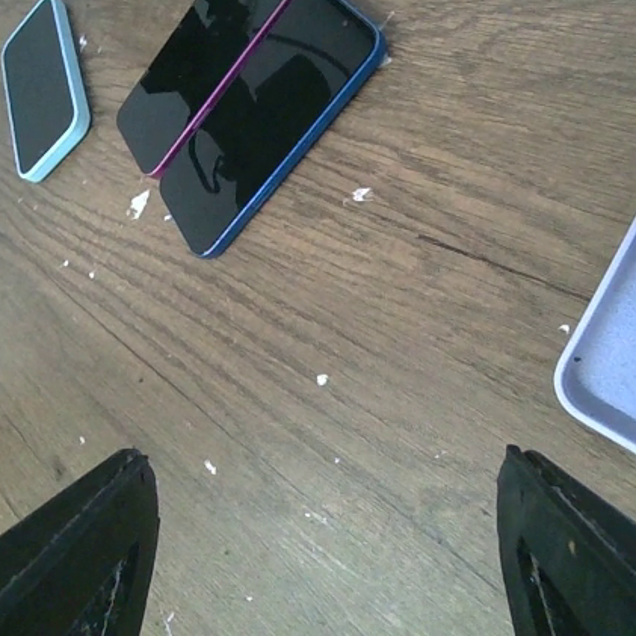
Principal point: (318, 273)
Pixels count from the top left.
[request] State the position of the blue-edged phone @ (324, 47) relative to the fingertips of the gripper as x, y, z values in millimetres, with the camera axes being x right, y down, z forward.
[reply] (1, -146, 196)
